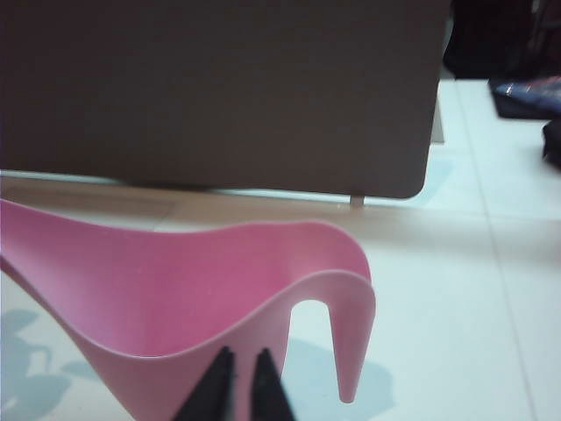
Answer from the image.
Tell me the distance between the camera and the surface at (201, 116).
Options: 63.8 cm | 37.2 cm
63.8 cm
Give me the direct distance from the surface at (319, 380) to the surface at (201, 116).
Options: 82.4 cm | 43.0 cm
43.0 cm
How much distance separates the camera from the surface at (536, 34)?
Options: 144.2 cm | 240.4 cm
240.4 cm
Which of the surface at (319, 380) and the surface at (131, 49) is at the front, depth-wise?
Options: the surface at (319, 380) | the surface at (131, 49)
the surface at (319, 380)
How much more remote from the camera is the surface at (302, 364) than the surface at (33, 267)?
Options: 37.0 cm | 17.6 cm
17.6 cm
The surface at (131, 49) and the surface at (536, 34): distance?
Options: 545.7 cm | 127.4 cm | 263.7 cm | 1129.5 cm
263.7 cm
Tell me how far into the scene the surface at (66, 226) sits, measured from the camera.
Options: 7.7 cm | 28.0 cm | 14.7 cm | 53.2 cm
28.0 cm
